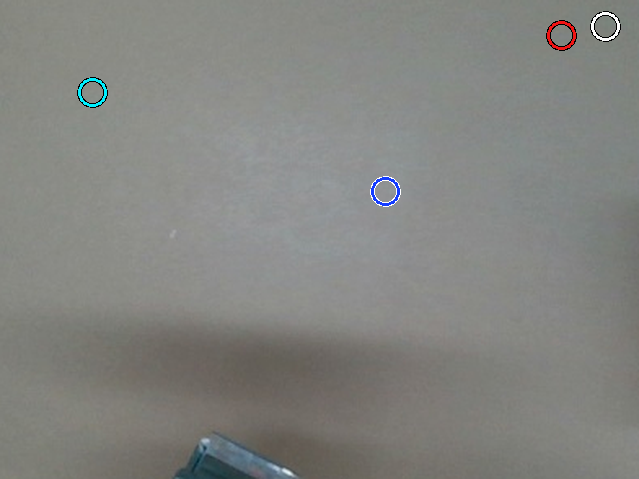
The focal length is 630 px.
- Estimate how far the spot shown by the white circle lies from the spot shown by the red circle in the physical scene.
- ~0.021 m
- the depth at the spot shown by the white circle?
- ~0.319 m
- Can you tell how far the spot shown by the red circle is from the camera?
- ~0.318 m
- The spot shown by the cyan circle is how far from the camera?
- ~0.304 m
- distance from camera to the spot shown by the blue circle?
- ~0.310 m
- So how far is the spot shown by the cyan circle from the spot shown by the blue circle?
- ~0.149 m
